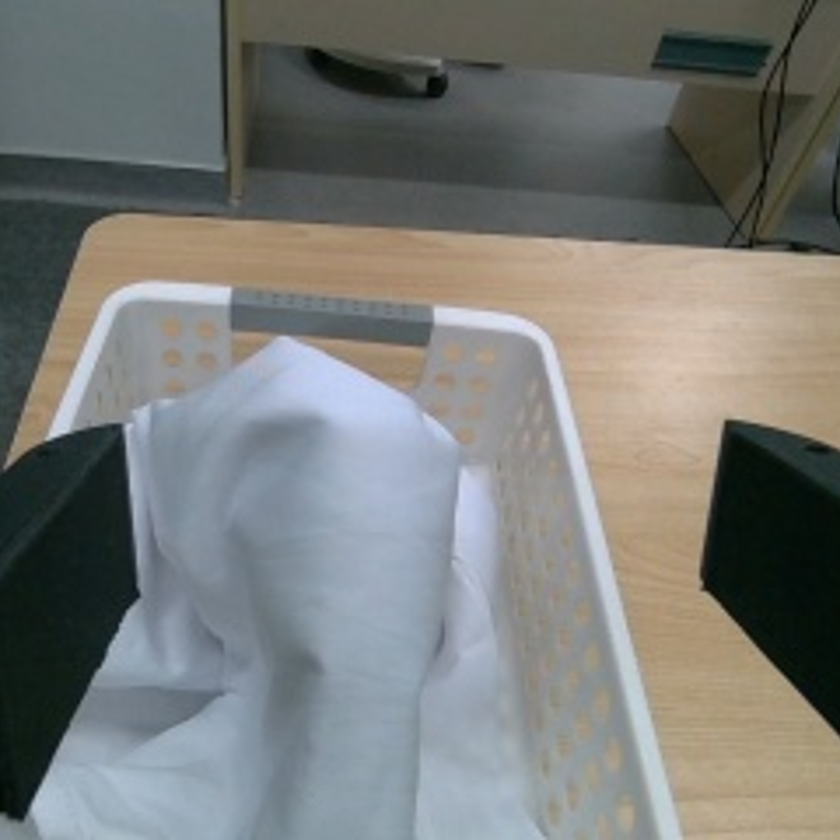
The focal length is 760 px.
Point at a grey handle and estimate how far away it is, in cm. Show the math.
Location: (330, 313)
Edge pixels: (233, 309), (432, 327)
Size in the image = √((432 − 233)² + (327 − 309)²) = 200 px
True size ≈ 7.8 cm
Distance from the camera = focal length × true size ÷ size in the image = 760 × 7.8 ÷ 200 = 29.6 cm
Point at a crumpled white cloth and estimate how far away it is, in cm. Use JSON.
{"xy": [313, 526], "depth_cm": 17.5}
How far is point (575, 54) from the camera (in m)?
1.43
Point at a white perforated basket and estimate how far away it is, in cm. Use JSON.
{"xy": [579, 579], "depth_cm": 23.2}
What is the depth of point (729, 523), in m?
0.09
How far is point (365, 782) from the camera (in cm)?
15.1
